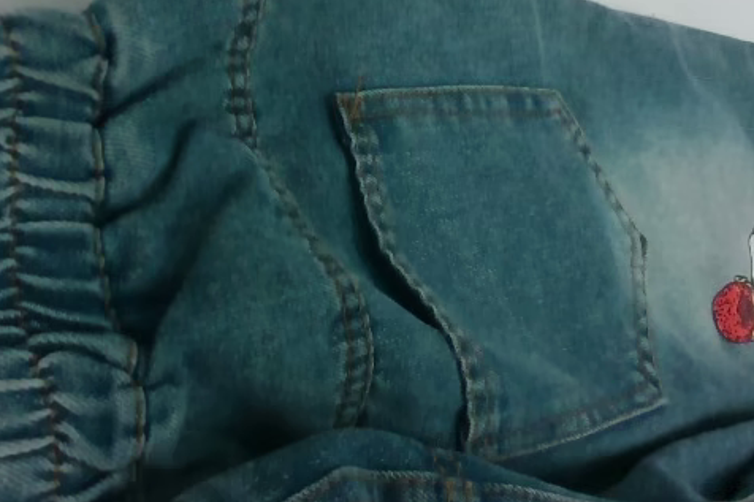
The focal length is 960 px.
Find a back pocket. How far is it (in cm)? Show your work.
Position in the image: (507, 236)
Opposite edges: (444, 87), (592, 430)
Apparent size = sqrt((592 - 444)**2 + (430 - 87)**2) = 374 px
Actual size ~ 11.1 cm
Depth = focal length * actual size / apparent size = 960 * 11.1 / 374 = 28.5 cm
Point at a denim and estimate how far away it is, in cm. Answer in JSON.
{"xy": [336, 249], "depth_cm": 24.8}
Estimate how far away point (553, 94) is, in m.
0.329
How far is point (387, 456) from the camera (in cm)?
22.3
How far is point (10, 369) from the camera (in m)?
0.190
